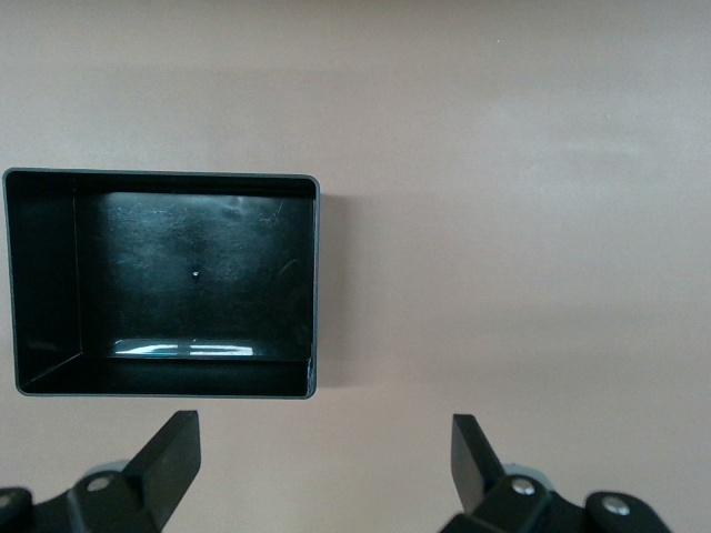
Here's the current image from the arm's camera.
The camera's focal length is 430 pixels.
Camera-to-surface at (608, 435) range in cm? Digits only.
58.4

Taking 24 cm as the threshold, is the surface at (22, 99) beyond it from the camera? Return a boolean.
true

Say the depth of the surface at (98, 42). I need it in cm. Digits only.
52.0

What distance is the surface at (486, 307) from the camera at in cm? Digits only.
56.4

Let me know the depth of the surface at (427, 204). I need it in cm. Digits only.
55.1

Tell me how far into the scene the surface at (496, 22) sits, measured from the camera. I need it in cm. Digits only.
53.6

